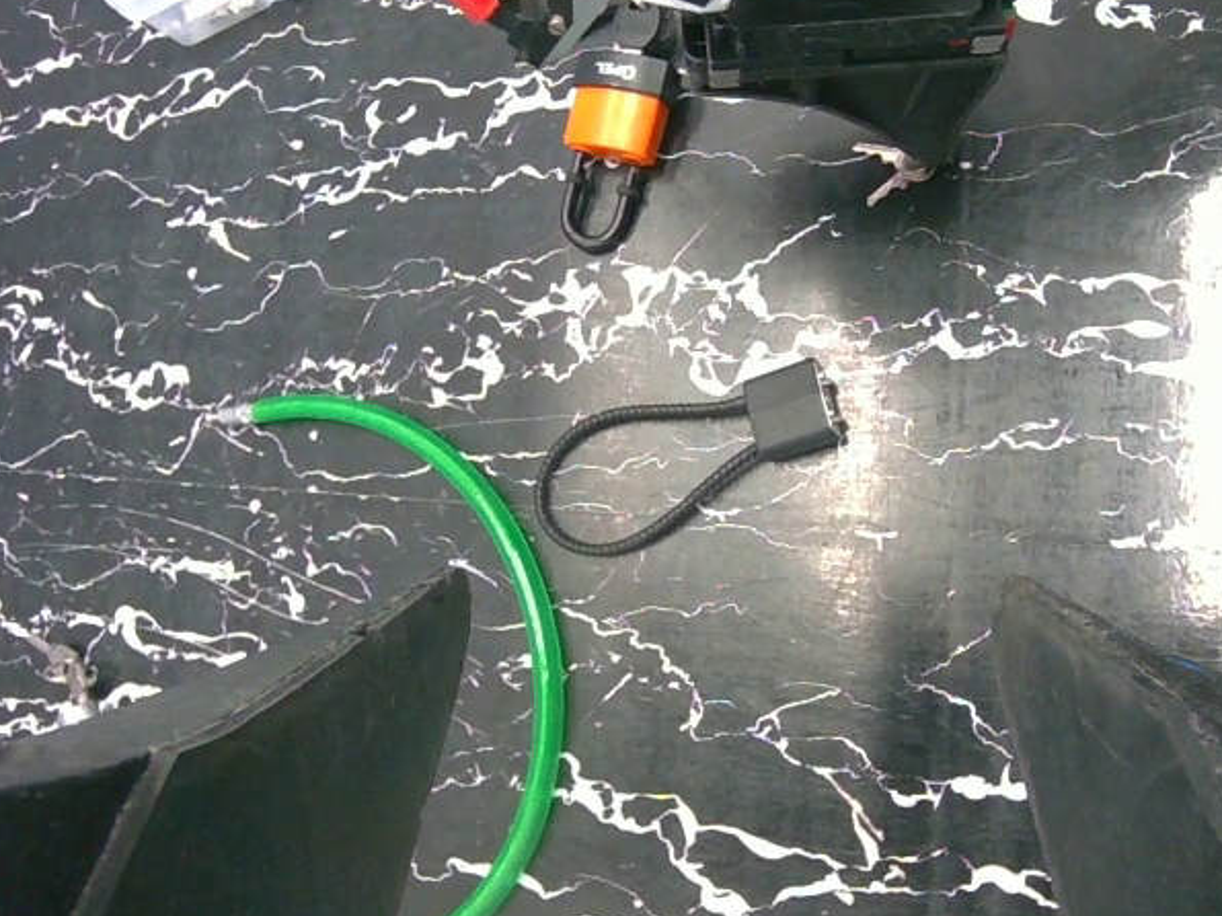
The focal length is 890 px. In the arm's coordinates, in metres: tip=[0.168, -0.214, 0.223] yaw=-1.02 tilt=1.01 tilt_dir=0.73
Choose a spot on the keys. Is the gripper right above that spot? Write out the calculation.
Keys: at (902, 175)
Where the gripper would land: (877, 589)
Error right in the picture ≈ 0.013 m
Error up in the picture ≈ 0.168 m
Picture right, in the arm's axes = (cos(yaw), sin(yaw)) = (cos(-1.02), sin(-1.02)) = (0.523, -0.852)
Picture up, in the arm's axes = (-sin(yaw), cos(yaw)) = (0.852, 0.523)
Move = error right × picture right + error up × picture up = 0.013 × (0.523, -0.852) + 0.168 × (0.852, 0.523) = (0.150, 0.077) m
Goal = tip + move = (0.168, -0.214) + (0.150, 0.077) = (0.318, -0.137) m
Distance to move = √(0.150² + 0.077²) = 0.169 m
Lined up (within 0.02 m)? 0.169 ≥ 0.02, so no
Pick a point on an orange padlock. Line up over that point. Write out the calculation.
Orange padlock: at (613, 122)
Where the gripper would land: (877, 589)
Error right in the picture ≈ -0.108 m
Error up in the picture ≈ 0.199 m
Picture right, in the arm's axes = (cos(yaw), sin(yaw)) = (cos(-1.02), sin(-1.02)) = (0.523, -0.852)
Picture up, in the arm's axes = (-sin(yaw), cos(yaw)) = (0.852, 0.523)
Move = error right × picture right + error up × picture up = -0.108 × (0.523, -0.852) + 0.199 × (0.852, 0.523) = (0.113, 0.196) m
Goal = tip + move = (0.168, -0.214) + (0.113, 0.196) = (0.281, -0.018) m
Distance to move = √(0.113² + 0.196²) = 0.226 m
Already lined up (within 0.02 m)? 0.226 ≥ 0.02, so no
